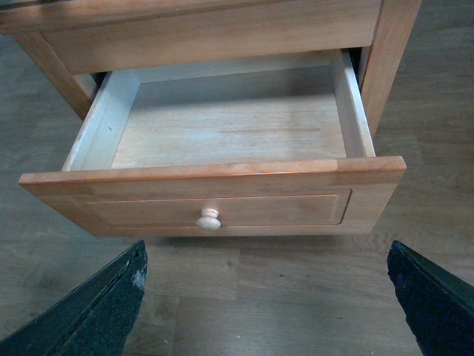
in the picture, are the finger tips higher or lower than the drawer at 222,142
lower
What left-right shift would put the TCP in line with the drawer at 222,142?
3.1 centimetres left
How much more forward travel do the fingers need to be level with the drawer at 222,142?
32.6 centimetres
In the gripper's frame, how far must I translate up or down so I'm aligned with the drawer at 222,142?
9.6 centimetres down
